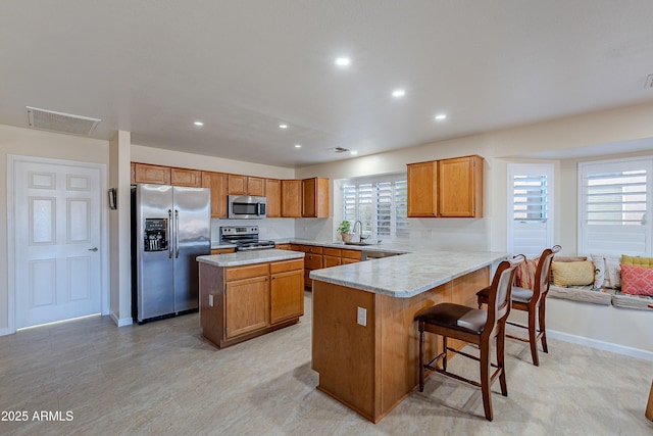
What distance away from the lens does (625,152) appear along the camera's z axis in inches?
138

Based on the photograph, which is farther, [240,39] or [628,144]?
[628,144]

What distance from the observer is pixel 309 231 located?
6.64m

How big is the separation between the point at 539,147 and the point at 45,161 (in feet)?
20.4

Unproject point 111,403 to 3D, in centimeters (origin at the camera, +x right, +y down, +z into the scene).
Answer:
(-160, 139, 223)

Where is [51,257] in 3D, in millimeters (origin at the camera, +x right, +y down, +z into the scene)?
(-3664, 530, 3982)

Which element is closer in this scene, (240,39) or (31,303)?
(240,39)

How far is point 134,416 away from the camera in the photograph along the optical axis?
2.09m

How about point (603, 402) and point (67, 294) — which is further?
point (67, 294)

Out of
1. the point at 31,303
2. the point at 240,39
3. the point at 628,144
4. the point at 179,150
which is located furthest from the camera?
the point at 179,150

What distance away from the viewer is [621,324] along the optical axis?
3.02 meters

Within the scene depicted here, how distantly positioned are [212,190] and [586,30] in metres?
4.97

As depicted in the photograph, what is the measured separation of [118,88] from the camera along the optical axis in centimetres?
264

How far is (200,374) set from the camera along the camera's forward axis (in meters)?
2.65

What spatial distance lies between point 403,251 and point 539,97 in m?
2.39

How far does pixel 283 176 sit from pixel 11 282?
4.59 metres

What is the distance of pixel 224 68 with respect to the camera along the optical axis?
2.33 m

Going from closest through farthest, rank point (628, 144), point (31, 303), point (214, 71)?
point (214, 71) → point (628, 144) → point (31, 303)

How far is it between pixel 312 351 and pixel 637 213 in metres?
3.96

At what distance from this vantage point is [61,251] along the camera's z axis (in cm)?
405

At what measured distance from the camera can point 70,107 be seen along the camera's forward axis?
10.0ft

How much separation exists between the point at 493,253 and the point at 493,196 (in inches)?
30.7

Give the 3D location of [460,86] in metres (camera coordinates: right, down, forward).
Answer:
(1.17, -1.15, 2.62)
